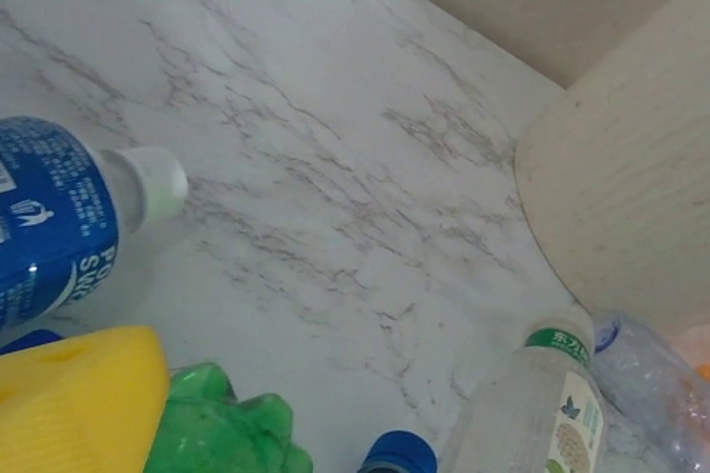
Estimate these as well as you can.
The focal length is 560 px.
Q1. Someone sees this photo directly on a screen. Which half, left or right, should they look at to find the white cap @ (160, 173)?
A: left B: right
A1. A

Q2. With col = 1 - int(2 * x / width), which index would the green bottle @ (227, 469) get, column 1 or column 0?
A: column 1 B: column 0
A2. A

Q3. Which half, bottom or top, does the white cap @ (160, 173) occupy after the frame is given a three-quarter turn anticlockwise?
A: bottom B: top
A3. B

